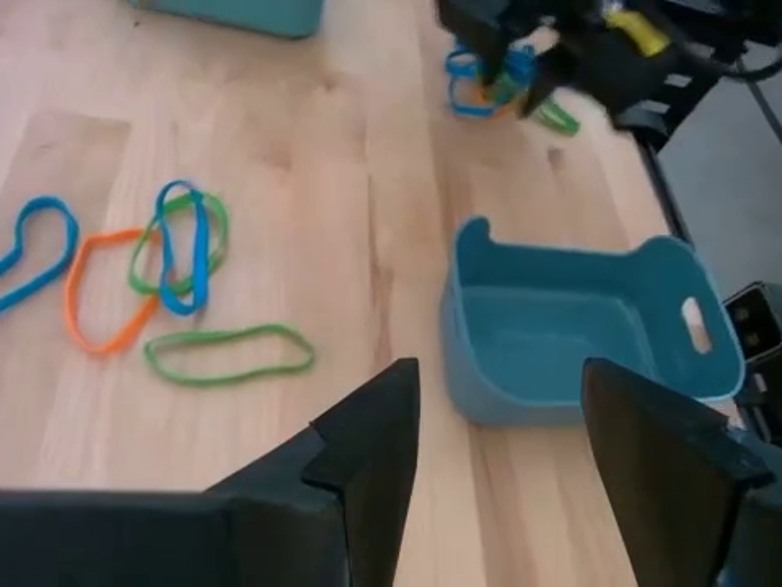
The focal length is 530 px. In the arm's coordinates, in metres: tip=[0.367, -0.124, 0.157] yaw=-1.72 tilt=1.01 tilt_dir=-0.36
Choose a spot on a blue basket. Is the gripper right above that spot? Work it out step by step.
Blue basket: at (544, 307)
Spot straight below the gripper: (366, 542)
Gap right in the image ~ 0.096 m
Gap up in the image ~ 0.138 m
Image right, in the arm's axes = (cos(yaw), sin(yaw)) = (cos(-1.72), sin(-1.72)) = (-0.149, -0.989)
Image up, in the arm's axes = (-sin(yaw), cos(yaw)) = (0.989, -0.149)
Move = gap right * image right + gap up * image up = 0.096 * (-0.149, -0.989) + 0.138 * (0.989, -0.149) = (0.122, -0.116) m
New position = tip + move = (0.367, -0.124) + (0.122, -0.116) = (0.489, -0.240) m
Distance to move = sqrt(0.122**2 + (-0.116)**2) = 0.168 m
Lined up (within 0.02 m)? 0.168 >= 0.02, so no
